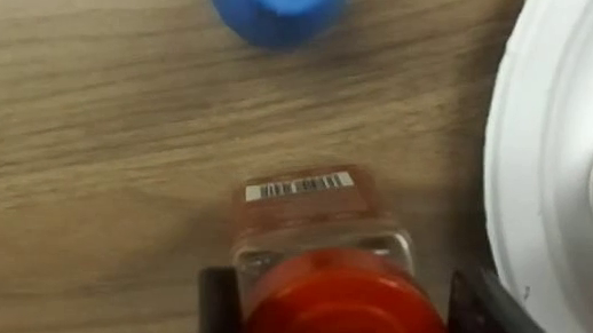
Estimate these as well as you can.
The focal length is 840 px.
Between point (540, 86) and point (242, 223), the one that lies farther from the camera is point (540, 86).
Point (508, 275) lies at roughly 25.5 cm from the camera.
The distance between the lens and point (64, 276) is 27.2 cm.
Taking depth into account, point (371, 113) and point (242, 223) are 7.5 cm apart.
